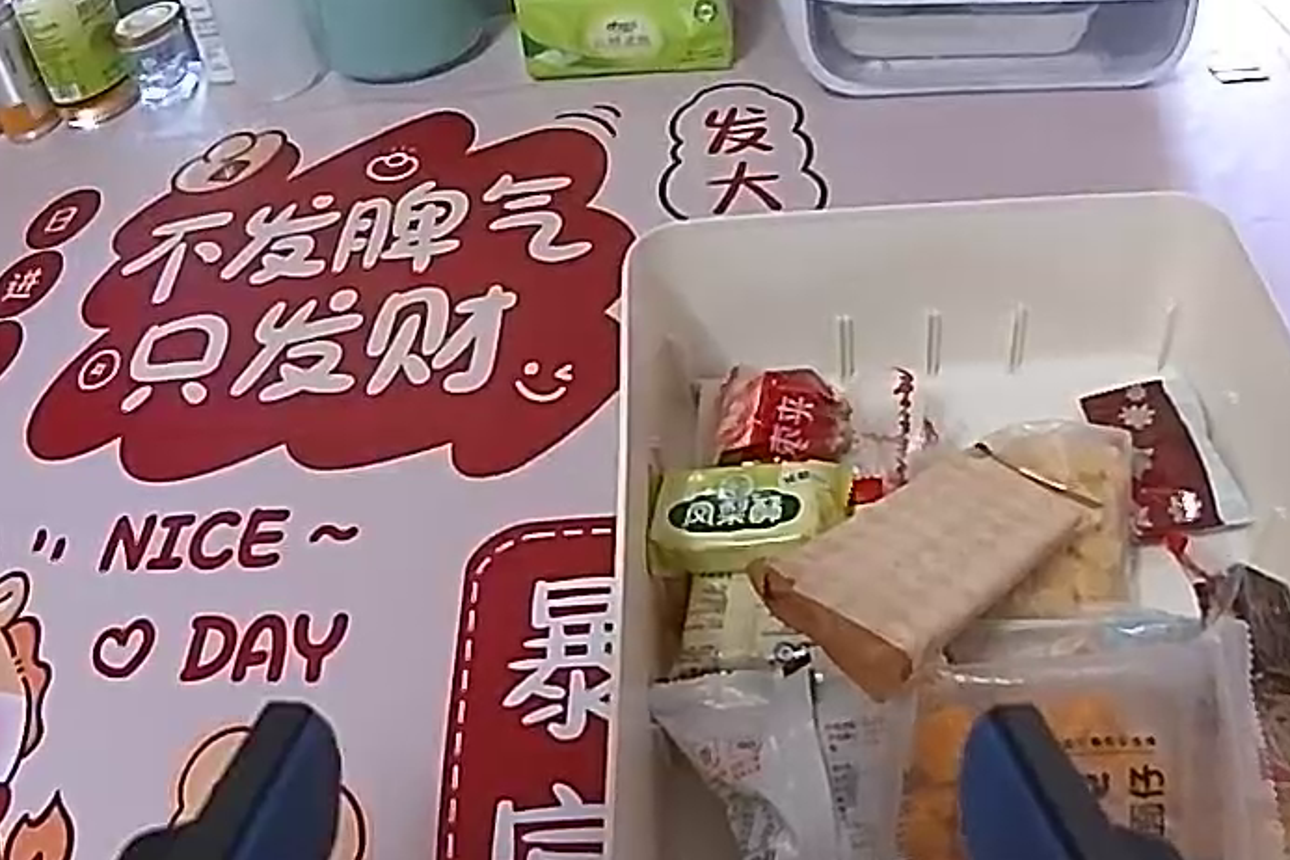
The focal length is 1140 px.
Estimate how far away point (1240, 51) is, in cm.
65.4
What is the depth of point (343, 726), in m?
0.396
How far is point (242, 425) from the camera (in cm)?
51.4
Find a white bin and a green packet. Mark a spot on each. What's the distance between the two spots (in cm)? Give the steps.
White bin: at (1021, 304), depth: about 45.2 cm
Green packet: at (639, 10), depth: about 65.6 cm
Gap across the image: about 25.6 cm
Depth gap = 65.6 - 45.2 = 20.4 cm
Distance = sqrt(gap across the image^2 + depth gap^2) = sqrt(25.6^2 + 20.4^2) = 32.7 cm
